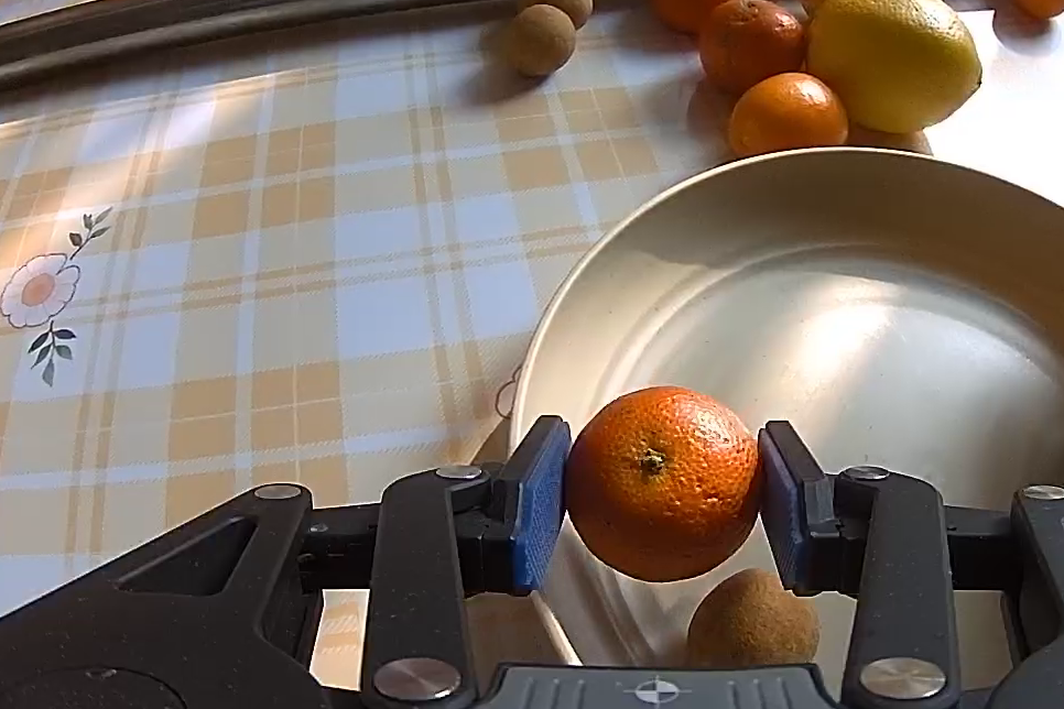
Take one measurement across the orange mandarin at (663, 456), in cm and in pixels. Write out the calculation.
Actual size ~ 3.4 cm
Edges: (663, 385), (663, 582)
Size in pixels = 582 - 385 = 197 px
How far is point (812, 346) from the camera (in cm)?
21.5
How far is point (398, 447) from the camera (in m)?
0.188
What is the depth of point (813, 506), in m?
0.106
